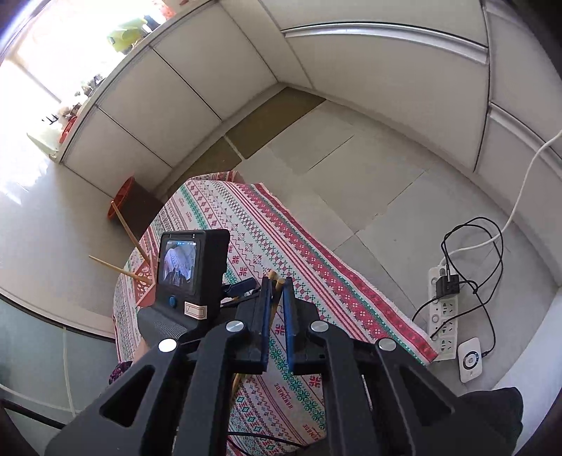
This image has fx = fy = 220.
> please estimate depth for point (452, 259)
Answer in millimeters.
379
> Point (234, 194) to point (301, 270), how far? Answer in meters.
0.235
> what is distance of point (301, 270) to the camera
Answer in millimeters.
287
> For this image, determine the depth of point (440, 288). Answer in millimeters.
311
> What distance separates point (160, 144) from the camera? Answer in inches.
39.4
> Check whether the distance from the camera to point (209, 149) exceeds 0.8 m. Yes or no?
Yes
